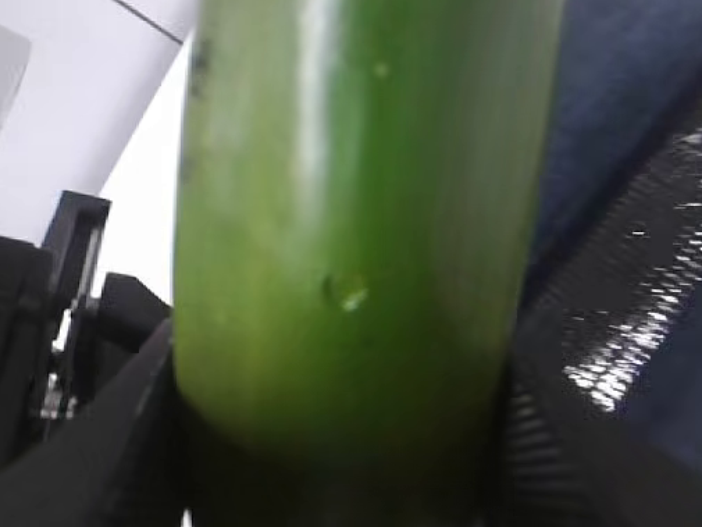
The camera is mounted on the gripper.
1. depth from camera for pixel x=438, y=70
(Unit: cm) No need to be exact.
~7 centimeters
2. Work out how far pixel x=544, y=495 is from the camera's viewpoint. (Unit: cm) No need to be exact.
~8 centimeters
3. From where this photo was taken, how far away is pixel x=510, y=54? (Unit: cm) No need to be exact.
~8 centimeters
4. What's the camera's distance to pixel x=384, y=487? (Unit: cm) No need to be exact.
~9 centimeters
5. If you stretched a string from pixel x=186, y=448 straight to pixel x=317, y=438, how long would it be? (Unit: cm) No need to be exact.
~2 centimeters
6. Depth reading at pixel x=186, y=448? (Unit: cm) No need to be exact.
~10 centimeters
